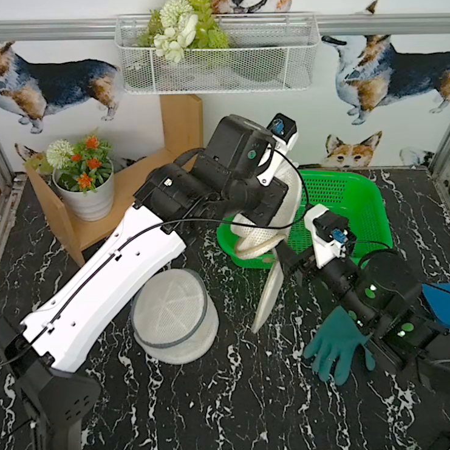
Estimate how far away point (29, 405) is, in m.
0.528
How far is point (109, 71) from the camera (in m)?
1.042
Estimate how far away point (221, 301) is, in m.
0.994
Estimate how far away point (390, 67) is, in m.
1.056
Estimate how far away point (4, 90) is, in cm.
106.8
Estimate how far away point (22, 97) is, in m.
1.087
